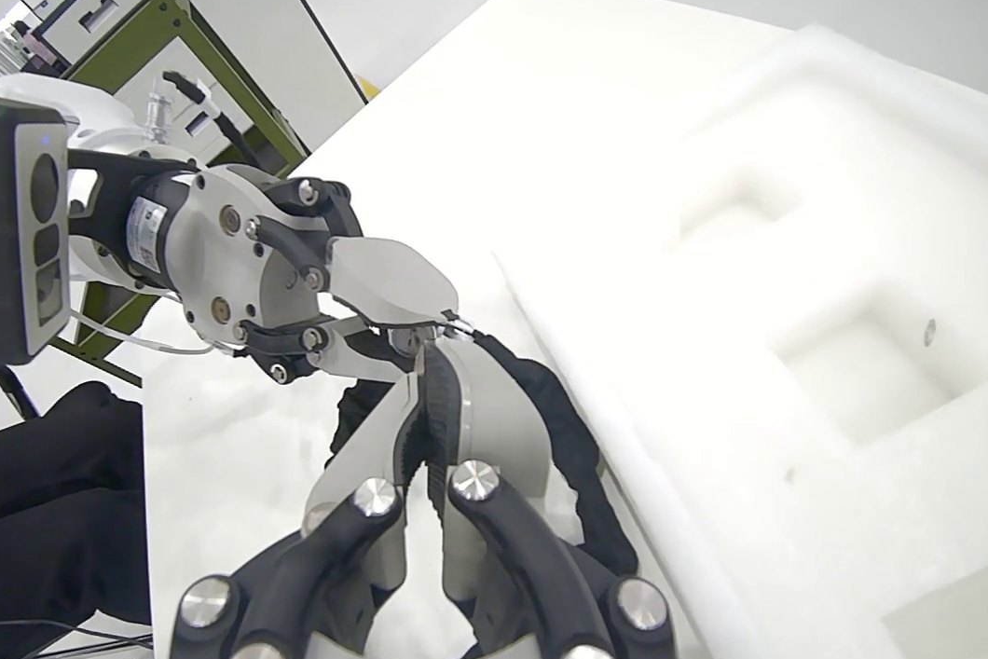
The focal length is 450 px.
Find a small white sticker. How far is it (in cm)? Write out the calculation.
Location: (145, 216)
Edges: (141, 265), (149, 200)
Apparent size = sqrt((149 - 141)**2 + (265 - 200)**2) = 65 px
True size ~ 2.8 cm
Distance from the camera = focal length * true size / apparent size = 450 * 2.8 / 65 = 19.4 cm
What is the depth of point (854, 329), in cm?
16.8
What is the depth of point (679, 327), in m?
0.194
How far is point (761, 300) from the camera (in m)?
0.182
